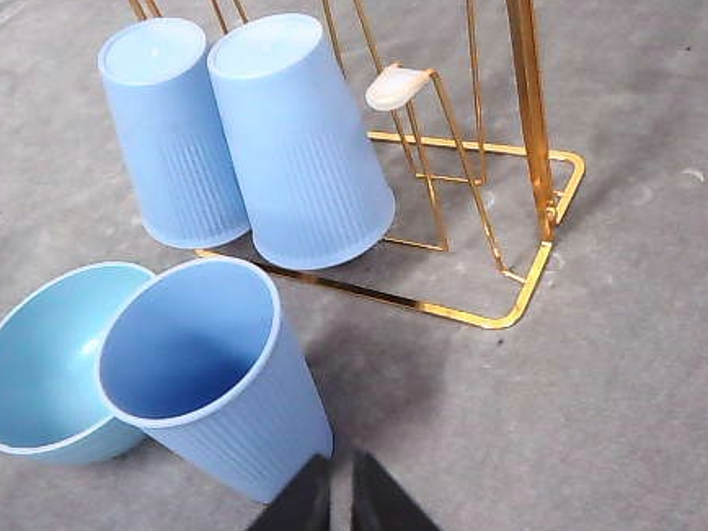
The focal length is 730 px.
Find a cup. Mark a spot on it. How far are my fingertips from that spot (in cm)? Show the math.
Where the fingertips would meet: pixel (343, 478), depth ≈ 12.3 cm
Cup: pixel (315, 190), depth ≈ 36.2 cm
Forward = object depth - fingertip depth = 36.2 - 12.3 = 23.9 cm
Right of the fingertips ≈ -1.2 cm
Down from the fingertips ≈ -8.5 cm
Distance = √(forward² + right² + down²) = √(23.9² + (-1.2)² + (-8.5)²) = 25.4 cm
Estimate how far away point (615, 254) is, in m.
0.384
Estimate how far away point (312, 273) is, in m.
0.446
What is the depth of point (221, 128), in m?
0.384
